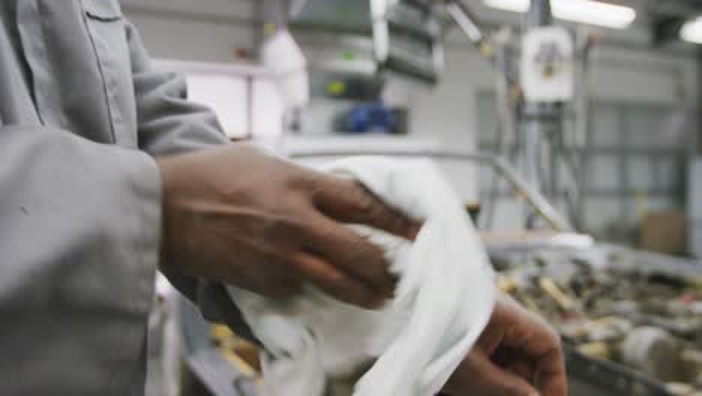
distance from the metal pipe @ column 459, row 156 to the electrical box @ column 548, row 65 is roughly 95 centimetres
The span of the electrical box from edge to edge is 19 centimetres.
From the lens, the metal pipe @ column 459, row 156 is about 210 centimetres away.
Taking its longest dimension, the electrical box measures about 28 centimetres.
